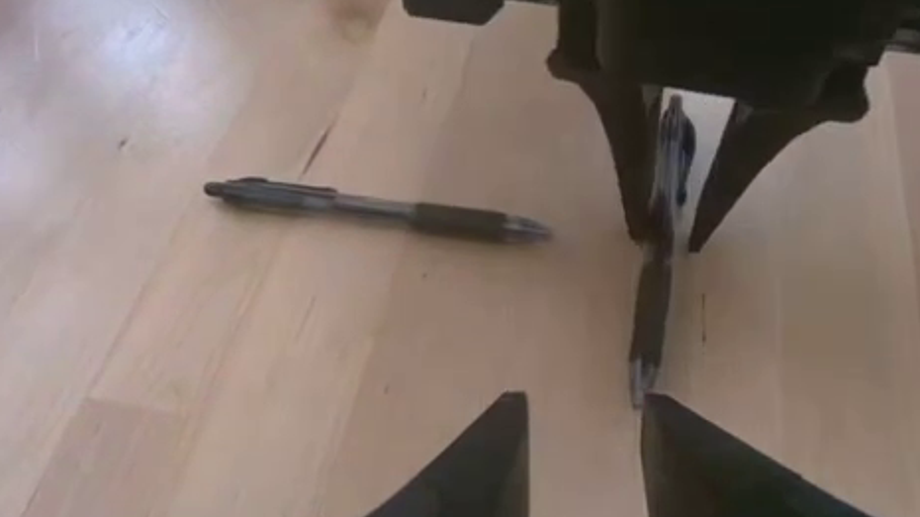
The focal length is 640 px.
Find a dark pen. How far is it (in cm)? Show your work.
Position in the image: (440, 220)
Edges: (204, 187), (551, 235)
Size in pixels = √((551 − 204)² + (235 − 187)²) = 350 px
Physical size ≈ 14.1 cm
Depth = focal length × physical size ÷ size in pixels = 640 × 14.1 ÷ 350 = 25.8 cm
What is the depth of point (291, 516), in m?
0.20
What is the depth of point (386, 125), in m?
0.28
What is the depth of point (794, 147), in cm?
26.4
